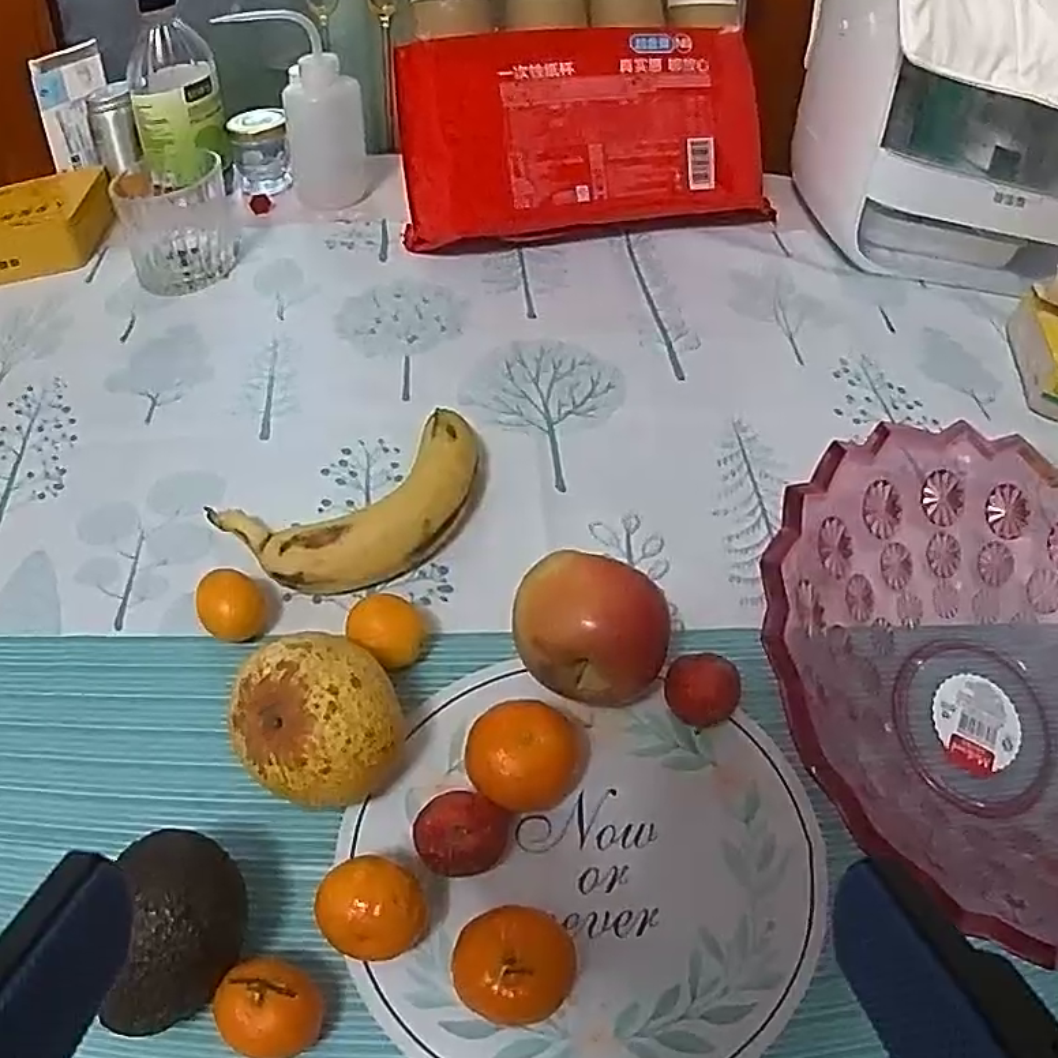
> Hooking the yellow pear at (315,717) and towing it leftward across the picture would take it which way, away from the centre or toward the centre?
Away from the centre
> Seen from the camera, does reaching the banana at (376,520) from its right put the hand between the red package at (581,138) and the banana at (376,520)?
Yes
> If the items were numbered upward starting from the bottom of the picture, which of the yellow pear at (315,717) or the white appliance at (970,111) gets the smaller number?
The yellow pear
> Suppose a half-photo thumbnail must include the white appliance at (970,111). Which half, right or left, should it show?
Right
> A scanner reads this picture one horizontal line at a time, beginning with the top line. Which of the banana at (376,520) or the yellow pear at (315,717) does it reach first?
The banana
